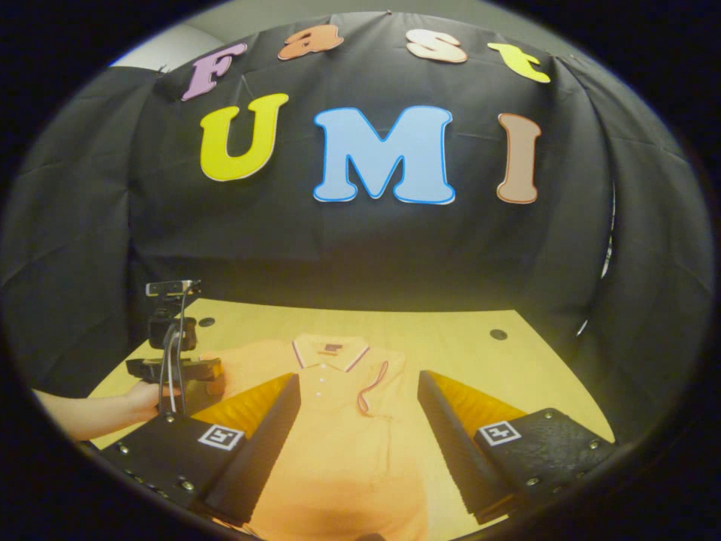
Query: From the camera's point of view, how much farther is the spot at pixel (378, 113) than the table @ (536, 376)? Roughly is fine.
Result: 9 cm.
Query: Which is at a greater distance from the camera, the shirt @ (341, 421) or the spot at pixel (379, 281)?
Result: The spot at pixel (379, 281).
Query: Relative to the camera, is the spot at pixel (318, 296) nearer than the spot at pixel (501, 376)?
Result: No.
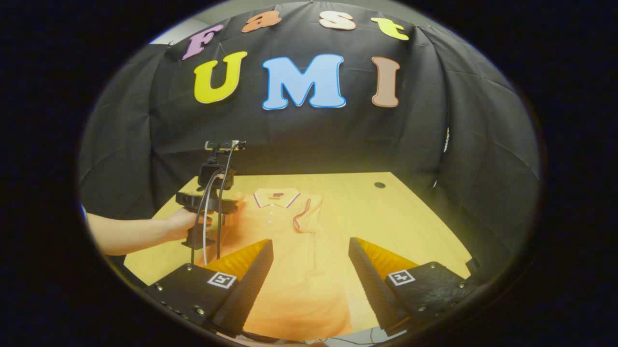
Query: From the camera's point of view, how much farther is the spot at pixel (289, 226) than the shirt @ (294, 274)? Roughly is fine.
Result: 15 cm.
Query: Which is at a greater distance from the camera, the spot at pixel (251, 274) or the spot at pixel (412, 238)?
Result: The spot at pixel (412, 238).
Query: Relative to the camera, is the spot at pixel (288, 71) nearer than the table @ (400, 226)?
Result: No.
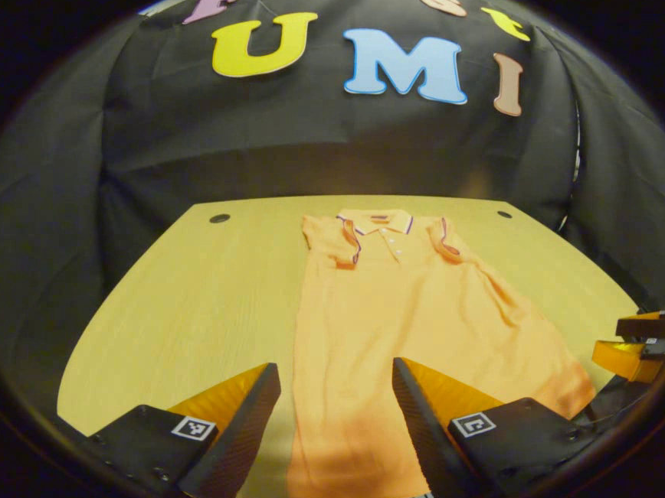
Query: From the camera's point of view, how much farther is the counter @ (189, 298) than the spot at pixel (195, 353)? Roughly is fine.
Result: 9 cm.
Query: Which is at a greater distance from the camera, the spot at pixel (264, 239) or the spot at pixel (152, 287)?
Result: The spot at pixel (264, 239).
Query: Relative to the camera, is the spot at pixel (221, 364) nearer than the spot at pixel (378, 313)?
Result: Yes.
